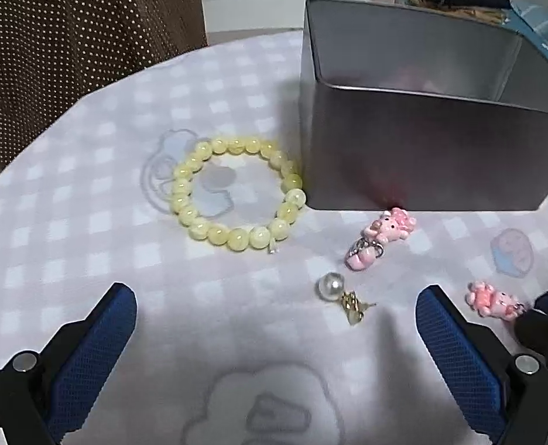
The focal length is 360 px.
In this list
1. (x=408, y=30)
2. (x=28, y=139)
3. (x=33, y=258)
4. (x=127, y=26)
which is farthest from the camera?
(x=28, y=139)

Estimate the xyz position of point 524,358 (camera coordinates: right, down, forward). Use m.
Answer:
(0.060, 0.035, 0.067)

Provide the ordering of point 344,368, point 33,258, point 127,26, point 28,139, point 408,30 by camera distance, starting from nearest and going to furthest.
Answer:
point 344,368
point 33,258
point 408,30
point 127,26
point 28,139

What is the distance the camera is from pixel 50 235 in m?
0.156

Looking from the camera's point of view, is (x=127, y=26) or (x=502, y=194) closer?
(x=502, y=194)

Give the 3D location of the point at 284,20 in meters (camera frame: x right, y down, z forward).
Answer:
(0.030, -0.603, 0.960)

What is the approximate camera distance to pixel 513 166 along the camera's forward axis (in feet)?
0.459

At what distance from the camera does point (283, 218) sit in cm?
15.9

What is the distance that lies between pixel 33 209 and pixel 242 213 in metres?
0.116

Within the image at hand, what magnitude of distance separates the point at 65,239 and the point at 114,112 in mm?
97

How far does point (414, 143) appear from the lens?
0.432 ft

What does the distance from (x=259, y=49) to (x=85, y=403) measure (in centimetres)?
25.7

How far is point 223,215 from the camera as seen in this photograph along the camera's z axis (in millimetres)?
166

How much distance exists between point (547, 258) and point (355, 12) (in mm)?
170

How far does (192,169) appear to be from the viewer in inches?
7.00

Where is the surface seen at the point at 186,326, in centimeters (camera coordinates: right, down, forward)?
(-3.4, 4.1, 13.5)

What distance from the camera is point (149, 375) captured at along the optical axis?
0.401 feet

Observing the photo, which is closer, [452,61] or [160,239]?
[160,239]

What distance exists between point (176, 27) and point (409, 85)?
2.076 ft

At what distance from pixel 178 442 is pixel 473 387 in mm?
97

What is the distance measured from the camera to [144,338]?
0.428 ft

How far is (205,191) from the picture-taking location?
0.572ft
